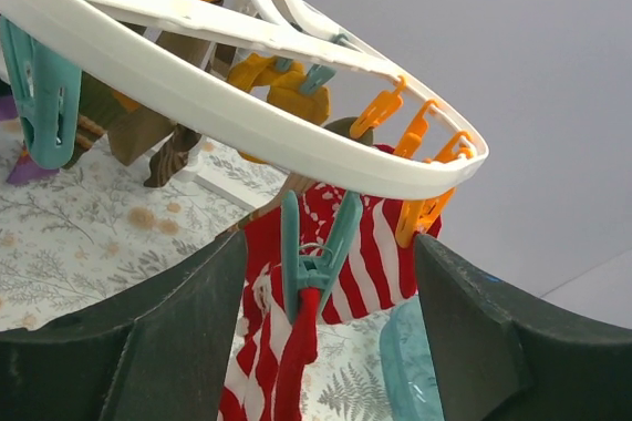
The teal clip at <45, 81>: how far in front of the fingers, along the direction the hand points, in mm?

45

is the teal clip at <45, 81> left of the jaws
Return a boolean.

true

